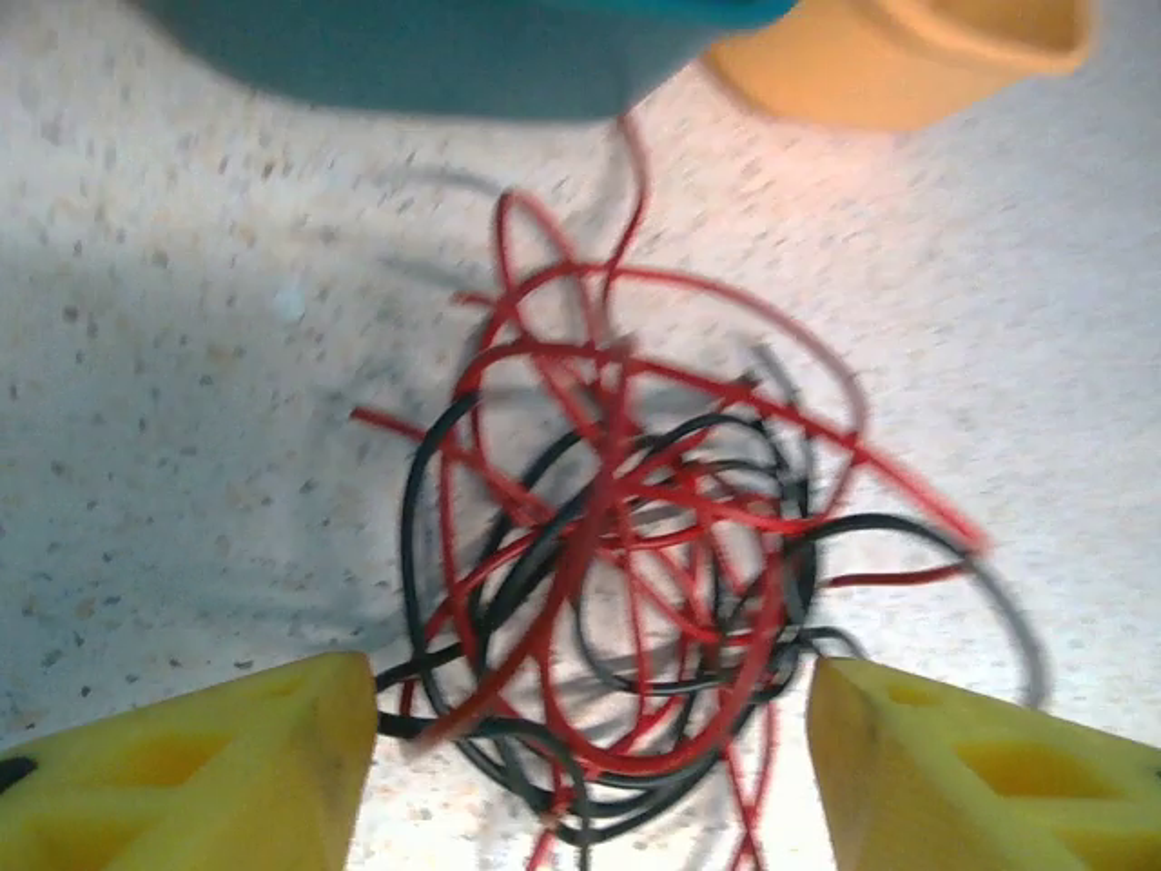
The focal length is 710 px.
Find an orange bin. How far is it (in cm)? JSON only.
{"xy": [880, 64], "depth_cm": 21.4}
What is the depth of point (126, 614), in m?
0.130
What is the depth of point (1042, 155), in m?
0.371
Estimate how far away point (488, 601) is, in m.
0.164
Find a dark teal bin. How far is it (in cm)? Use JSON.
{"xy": [481, 58], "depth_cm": 14.8}
